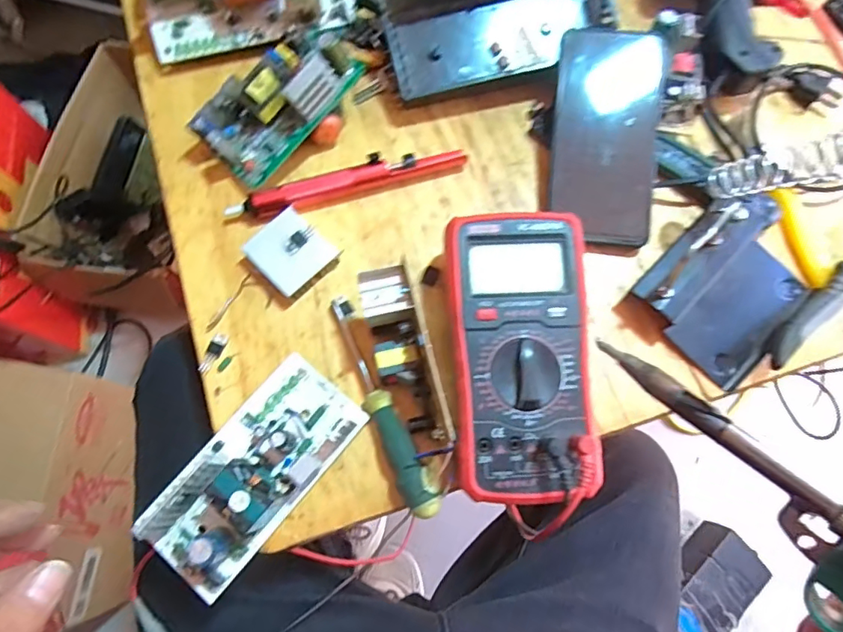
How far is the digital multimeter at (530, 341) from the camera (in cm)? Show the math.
Opposite edges: (512, 212), (530, 505)
Physical size ≈ 19.3 cm
Size in the image = √((530 − 512)² + (505 − 212)²) = 294 px
Focal length ≈ 520 px
Depth = focal length × physical size ÷ size in the image = 520 × 19.3 ÷ 294 = 34.1 cm
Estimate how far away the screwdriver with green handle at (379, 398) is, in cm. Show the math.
Opposite edges: (331, 303), (435, 516)
Physical size ≈ 15.9 cm
Size in the image = √((435 − 331)² + (516 − 303)²) = 237 px
Depth = focal length × physical size ÷ size in the image = 520 × 15.9 ÷ 237 = 34.9 cm
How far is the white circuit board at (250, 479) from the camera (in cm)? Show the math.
Opposite edges: (338, 387), (172, 569)
Physical size ≈ 15.4 cm
Size in the image = √((338 − 172)² + (569 − 387)²) = 246 px
Depth = focal length × physical size ÷ size in the image = 520 × 15.4 ÷ 246 = 32.6 cm
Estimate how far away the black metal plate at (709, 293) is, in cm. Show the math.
Opposite edges: (777, 214), (664, 334)
Physical size ≈ 12.0 cm
Size in the image = √((777 − 664)² + (334 − 214)²) = 165 px
Depth = focal length × physical size ÷ size in the image = 520 × 12.0 ÷ 165 = 37.8 cm
